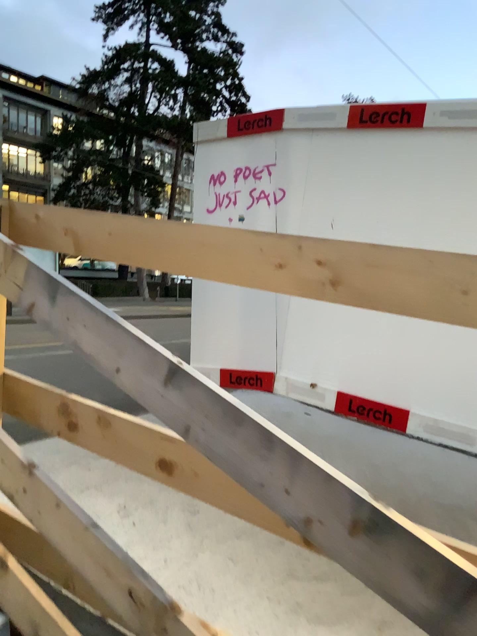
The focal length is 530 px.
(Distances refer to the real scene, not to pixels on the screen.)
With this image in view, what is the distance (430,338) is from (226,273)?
97.8 inches

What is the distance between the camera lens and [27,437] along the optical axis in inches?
89.2

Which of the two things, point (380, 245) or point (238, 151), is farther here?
point (238, 151)

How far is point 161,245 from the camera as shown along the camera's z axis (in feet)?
4.24

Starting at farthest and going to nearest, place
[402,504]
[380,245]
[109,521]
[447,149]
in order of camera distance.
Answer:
[447,149]
[402,504]
[109,521]
[380,245]

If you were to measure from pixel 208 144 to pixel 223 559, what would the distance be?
129 inches

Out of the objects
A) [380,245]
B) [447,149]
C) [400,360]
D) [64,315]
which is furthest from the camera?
[400,360]

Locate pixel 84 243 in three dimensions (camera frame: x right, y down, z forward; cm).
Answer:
(-42, -18, 143)

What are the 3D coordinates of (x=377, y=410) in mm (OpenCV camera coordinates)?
(935, 660, 3523)

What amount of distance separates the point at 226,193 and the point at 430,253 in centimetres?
337

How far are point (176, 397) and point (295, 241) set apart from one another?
0.41 metres

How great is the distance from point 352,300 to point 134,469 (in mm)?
745

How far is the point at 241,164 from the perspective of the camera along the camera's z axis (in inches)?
160

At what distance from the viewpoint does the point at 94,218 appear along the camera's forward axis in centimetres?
139

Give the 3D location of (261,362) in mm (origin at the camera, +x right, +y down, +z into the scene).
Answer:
(180, 399, 4070)

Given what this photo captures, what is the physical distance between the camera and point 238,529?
1.95 meters

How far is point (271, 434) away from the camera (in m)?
0.95

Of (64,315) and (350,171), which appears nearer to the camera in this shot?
(64,315)

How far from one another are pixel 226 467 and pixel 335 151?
3.12 metres

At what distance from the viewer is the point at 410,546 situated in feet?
2.70

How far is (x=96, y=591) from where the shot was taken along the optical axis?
3.90ft

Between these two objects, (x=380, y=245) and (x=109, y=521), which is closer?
(x=380, y=245)

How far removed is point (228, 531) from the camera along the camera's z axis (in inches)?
76.1
